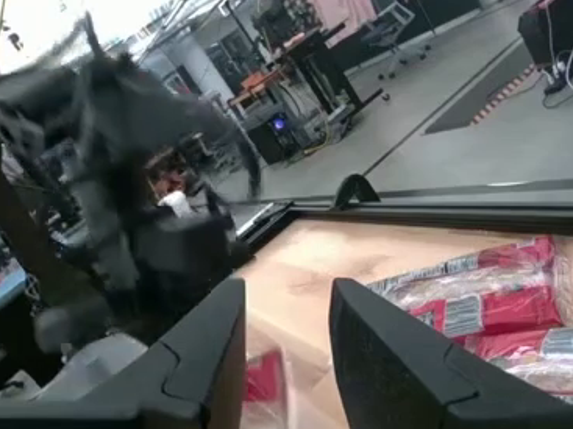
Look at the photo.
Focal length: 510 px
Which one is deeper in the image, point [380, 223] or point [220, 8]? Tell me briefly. Point [220, 8], I'd say.
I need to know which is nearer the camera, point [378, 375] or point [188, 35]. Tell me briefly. Going with point [378, 375].
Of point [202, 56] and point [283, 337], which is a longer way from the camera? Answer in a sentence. Point [202, 56] is the more distant one.
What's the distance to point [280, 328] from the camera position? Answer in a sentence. It's 507 millimetres away.
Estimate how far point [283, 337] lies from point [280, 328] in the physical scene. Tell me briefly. Somewhere around 21 millimetres.
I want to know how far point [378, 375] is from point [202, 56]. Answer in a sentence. I'd say 4277 millimetres.
